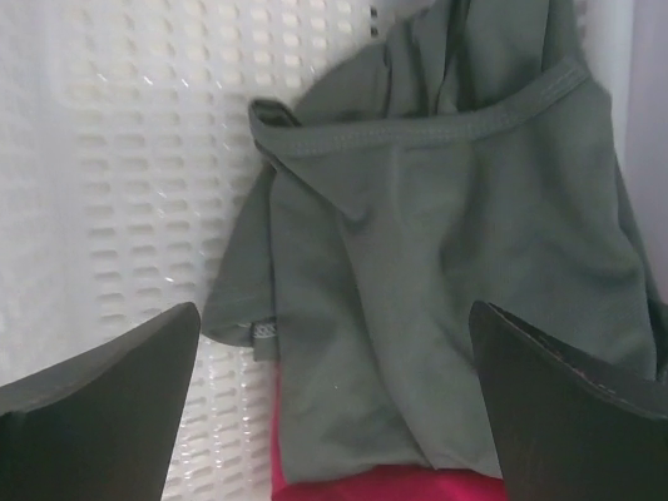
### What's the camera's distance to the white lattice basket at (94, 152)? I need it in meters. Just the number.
0.204

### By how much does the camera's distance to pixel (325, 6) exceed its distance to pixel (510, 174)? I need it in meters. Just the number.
0.041

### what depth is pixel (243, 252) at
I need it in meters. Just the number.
0.227

